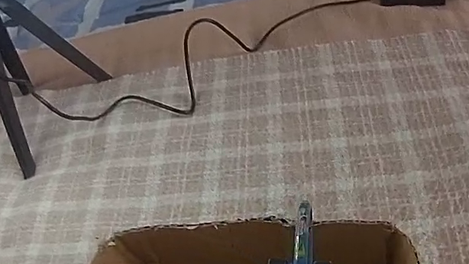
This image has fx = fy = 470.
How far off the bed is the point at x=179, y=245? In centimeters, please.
4.9 cm
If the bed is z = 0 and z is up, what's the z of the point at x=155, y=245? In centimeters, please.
5.0 cm
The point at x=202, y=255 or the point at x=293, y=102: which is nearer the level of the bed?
The point at x=293, y=102
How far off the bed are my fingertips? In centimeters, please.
13.9 cm
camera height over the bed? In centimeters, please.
25.8 cm
